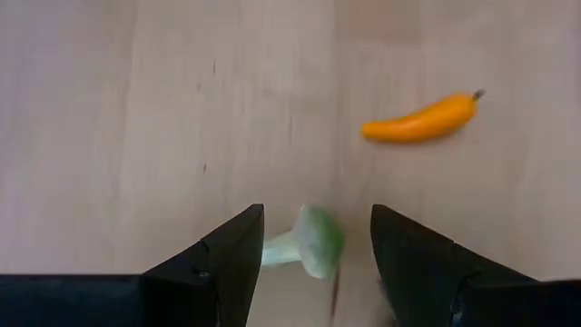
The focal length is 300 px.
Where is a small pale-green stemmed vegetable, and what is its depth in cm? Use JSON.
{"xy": [312, 241], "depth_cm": 11.1}
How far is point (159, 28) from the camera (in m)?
0.135
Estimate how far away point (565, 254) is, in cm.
14.9
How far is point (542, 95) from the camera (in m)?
0.156
